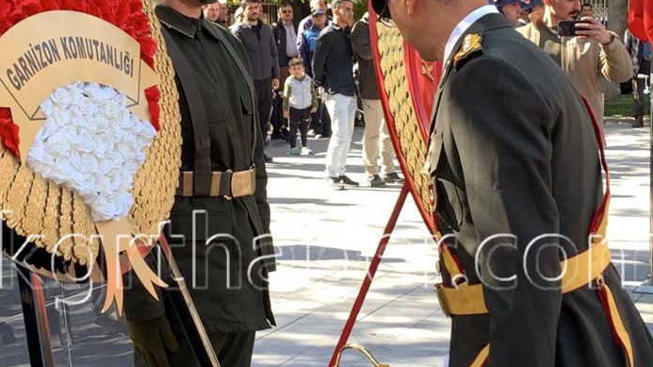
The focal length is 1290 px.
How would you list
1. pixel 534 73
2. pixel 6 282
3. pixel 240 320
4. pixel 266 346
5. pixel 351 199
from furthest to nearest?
pixel 351 199
pixel 266 346
pixel 6 282
pixel 240 320
pixel 534 73

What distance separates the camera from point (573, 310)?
283 centimetres

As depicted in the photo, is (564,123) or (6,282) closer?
(564,123)

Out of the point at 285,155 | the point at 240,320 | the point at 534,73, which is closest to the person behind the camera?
the point at 534,73

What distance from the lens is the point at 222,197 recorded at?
3.91 m

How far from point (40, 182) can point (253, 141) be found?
121 cm

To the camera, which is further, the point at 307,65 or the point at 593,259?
the point at 307,65

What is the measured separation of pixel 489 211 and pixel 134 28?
4.02 ft

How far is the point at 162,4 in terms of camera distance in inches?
157

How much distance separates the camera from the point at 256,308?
3899mm

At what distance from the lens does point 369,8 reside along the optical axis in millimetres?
3209

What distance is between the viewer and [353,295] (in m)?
8.11

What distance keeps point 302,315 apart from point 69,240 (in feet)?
15.1

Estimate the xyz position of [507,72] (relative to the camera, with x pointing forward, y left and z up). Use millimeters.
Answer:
(2654, -371, 228)

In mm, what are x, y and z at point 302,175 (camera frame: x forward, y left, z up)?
(14081, 256, 92)

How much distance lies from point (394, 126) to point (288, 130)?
13.4m

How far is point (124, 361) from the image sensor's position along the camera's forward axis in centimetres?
513

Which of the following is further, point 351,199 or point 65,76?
point 351,199

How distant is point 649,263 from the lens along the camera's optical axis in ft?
28.2

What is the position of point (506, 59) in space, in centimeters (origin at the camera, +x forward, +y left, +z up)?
(268, -37, 26)

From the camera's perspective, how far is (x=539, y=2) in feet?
27.9

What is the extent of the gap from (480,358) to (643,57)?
21840 mm

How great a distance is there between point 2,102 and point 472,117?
1.04m
